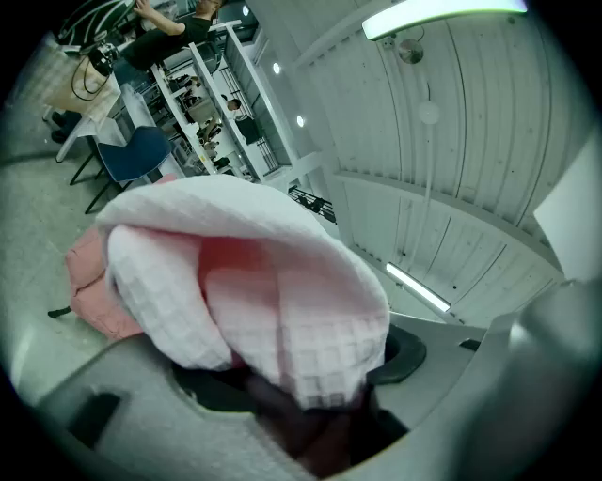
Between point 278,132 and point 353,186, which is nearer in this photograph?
point 278,132

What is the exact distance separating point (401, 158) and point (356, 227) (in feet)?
6.368

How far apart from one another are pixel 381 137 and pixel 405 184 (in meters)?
0.660

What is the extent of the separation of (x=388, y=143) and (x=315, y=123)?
1.218 m

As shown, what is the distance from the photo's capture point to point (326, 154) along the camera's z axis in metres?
2.214

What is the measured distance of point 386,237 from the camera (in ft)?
8.056

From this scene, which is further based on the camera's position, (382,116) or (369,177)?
(369,177)

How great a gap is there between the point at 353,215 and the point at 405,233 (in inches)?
49.32

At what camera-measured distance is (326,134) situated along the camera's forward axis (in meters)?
2.050

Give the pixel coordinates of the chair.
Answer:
[88,291]

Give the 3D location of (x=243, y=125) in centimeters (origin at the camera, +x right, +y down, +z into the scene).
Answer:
(-58.0, -113.4, 114.2)

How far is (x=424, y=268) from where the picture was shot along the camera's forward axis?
6.316ft

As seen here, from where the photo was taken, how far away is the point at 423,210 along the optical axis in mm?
1272

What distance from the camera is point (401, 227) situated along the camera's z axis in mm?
1991

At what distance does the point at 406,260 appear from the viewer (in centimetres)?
224.2

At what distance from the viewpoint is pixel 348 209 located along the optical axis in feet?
9.941

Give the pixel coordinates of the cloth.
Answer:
[264,282]

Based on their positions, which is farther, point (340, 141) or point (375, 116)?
point (340, 141)

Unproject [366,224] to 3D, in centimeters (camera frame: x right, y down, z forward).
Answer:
(134.6, -29.4, 277.3)
